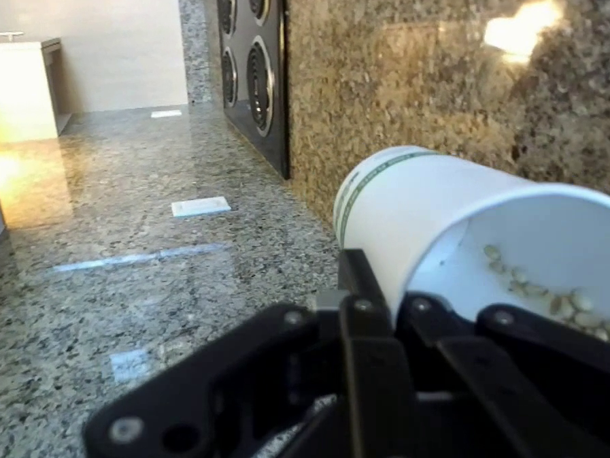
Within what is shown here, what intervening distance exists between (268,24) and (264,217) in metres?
0.402

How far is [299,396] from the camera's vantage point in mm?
124

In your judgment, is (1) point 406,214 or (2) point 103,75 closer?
(1) point 406,214

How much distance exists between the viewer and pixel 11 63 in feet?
4.453

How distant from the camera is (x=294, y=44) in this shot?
2.986ft

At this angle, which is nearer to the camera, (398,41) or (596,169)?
(596,169)

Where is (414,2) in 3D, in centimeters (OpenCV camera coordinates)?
(11.4, -23.9, 53.3)

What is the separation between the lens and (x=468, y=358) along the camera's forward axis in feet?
0.329

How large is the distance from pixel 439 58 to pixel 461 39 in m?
0.037

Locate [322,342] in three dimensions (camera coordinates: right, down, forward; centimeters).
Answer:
(0.4, 2.8, 12.3)

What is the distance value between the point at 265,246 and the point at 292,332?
661mm

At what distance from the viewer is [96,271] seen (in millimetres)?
704

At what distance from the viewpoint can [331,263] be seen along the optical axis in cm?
72.2

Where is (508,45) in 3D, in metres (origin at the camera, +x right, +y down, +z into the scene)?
(0.163, -0.147, 0.413)

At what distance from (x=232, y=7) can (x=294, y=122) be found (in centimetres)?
51.8

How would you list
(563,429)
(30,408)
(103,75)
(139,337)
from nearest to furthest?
(563,429) → (30,408) → (139,337) → (103,75)

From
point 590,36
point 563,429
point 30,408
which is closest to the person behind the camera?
point 563,429

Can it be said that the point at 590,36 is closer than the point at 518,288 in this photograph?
No

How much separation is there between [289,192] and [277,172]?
0.081 meters

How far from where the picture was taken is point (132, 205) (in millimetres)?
934

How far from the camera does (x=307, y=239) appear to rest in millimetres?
790

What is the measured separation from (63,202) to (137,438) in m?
0.985

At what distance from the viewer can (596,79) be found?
1.126 ft
